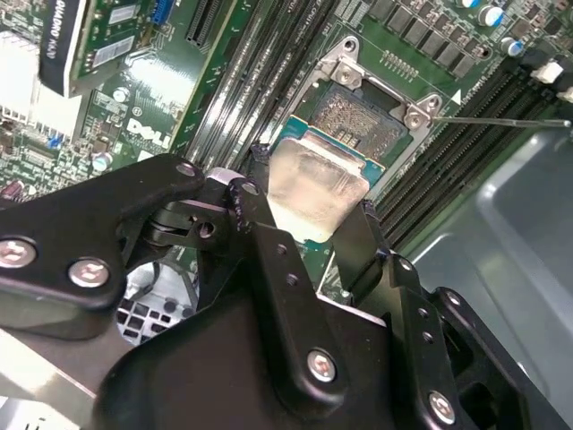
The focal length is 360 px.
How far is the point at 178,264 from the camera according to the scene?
0.833 feet

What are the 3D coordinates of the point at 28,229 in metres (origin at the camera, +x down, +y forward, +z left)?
(0.003, 0.062, 0.045)

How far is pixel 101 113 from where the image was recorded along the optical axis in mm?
199

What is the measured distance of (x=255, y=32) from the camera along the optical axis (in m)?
0.172

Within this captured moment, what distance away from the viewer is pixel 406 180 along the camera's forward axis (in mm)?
217

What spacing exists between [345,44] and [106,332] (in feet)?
0.549

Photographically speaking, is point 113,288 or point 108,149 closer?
point 113,288

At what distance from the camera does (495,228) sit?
0.202m

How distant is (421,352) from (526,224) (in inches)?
5.84

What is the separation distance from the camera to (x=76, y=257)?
0.061 meters

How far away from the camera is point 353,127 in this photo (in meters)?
0.197

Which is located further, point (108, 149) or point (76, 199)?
point (108, 149)

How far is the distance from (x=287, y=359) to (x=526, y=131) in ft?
0.685

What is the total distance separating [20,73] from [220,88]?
100mm

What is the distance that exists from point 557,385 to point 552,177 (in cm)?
10.4

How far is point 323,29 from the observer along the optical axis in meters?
0.170

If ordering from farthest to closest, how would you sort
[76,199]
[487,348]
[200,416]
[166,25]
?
1. [166,25]
2. [487,348]
3. [76,199]
4. [200,416]

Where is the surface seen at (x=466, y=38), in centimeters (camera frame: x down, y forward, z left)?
(-8.6, 17.3, -9.0)

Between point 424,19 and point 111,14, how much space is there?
138 mm

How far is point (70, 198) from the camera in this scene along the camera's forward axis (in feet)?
0.239

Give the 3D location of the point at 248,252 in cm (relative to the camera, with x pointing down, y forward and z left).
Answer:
(0.9, 8.7, 0.9)

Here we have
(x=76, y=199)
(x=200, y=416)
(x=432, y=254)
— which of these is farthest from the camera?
(x=432, y=254)

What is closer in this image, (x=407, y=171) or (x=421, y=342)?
(x=421, y=342)
